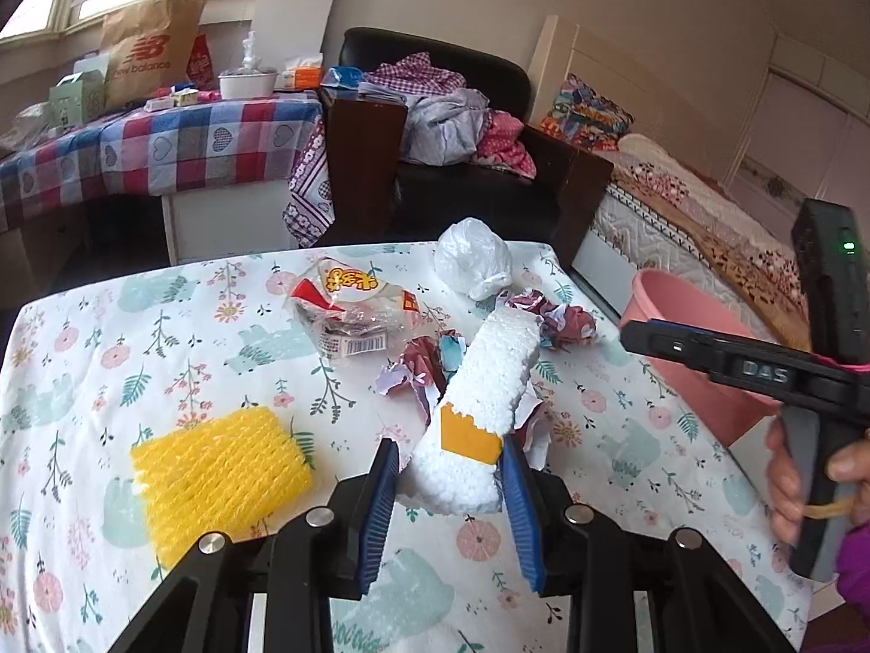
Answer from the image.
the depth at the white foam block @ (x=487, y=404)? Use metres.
0.128 metres
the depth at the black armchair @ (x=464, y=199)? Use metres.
0.934 metres
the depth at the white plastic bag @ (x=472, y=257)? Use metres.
0.271 metres
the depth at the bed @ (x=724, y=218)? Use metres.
0.985 metres
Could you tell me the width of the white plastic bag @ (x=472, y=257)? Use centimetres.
6.3 centimetres
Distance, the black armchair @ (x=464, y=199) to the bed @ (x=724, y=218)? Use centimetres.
94.3 centimetres
